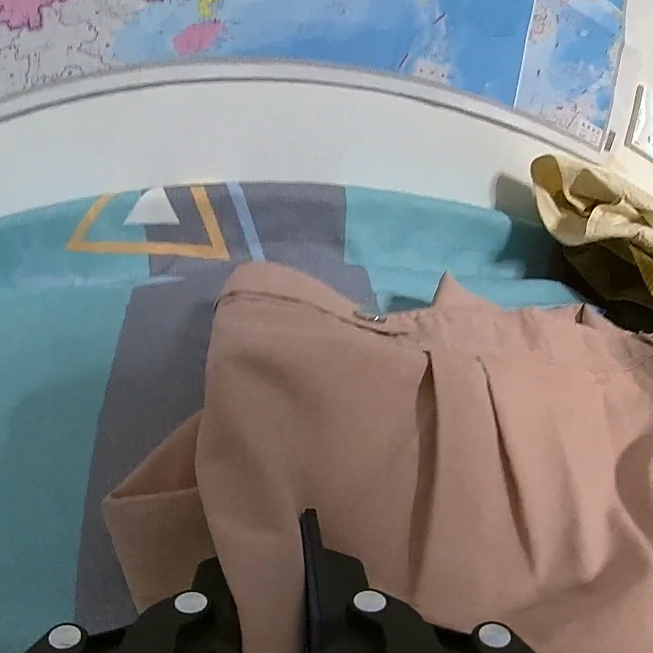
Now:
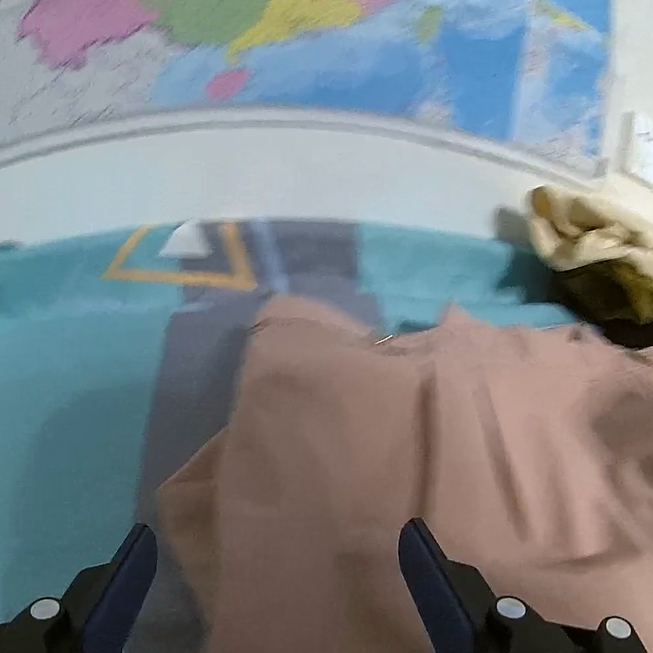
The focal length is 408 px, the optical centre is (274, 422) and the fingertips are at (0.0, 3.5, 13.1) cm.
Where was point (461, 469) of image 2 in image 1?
[462, 474]
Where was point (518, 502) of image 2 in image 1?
[524, 514]
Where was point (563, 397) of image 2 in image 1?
[573, 388]
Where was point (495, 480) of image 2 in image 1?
[500, 488]
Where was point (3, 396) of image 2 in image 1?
out of view
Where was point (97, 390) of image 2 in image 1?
[50, 376]
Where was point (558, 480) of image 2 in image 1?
[567, 486]
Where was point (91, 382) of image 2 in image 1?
[45, 367]
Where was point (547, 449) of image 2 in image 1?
[556, 450]
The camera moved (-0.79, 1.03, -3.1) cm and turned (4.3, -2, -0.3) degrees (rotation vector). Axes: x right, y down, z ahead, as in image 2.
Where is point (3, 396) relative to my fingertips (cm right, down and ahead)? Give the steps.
Same point in image 1: out of view, so can't triangulate
Depth ≈ 24.5 cm
Right of the camera ≈ -19.4 cm
Down from the camera ≈ -1.9 cm
Offset = (right, down, depth) - fingertips = (-19.4, -1.9, 24.5) - (0.0, 3.5, 13.1) = (-19.4, -5.4, 11.4) cm
Between the fingers? no
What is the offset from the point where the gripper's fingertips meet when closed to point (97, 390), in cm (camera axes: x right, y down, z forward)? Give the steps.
Same point in image 1: (50, 376)
Lens distortion: too large to triangulate
Depth ≈ 24.8 cm
Right of the camera ≈ -11.6 cm
Down from the camera ≈ -2.1 cm
Offset = (right, down, depth) - fingertips = (-11.6, -2.1, 24.8) - (0.0, 3.5, 13.1) = (-11.6, -5.6, 11.7) cm
Between the fingers? no
